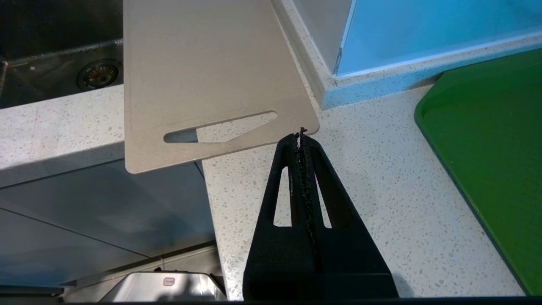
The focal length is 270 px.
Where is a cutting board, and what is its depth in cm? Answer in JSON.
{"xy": [211, 74], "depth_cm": 39.6}
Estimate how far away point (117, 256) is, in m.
0.855
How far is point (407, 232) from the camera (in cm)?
30.2
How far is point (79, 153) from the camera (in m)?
0.348
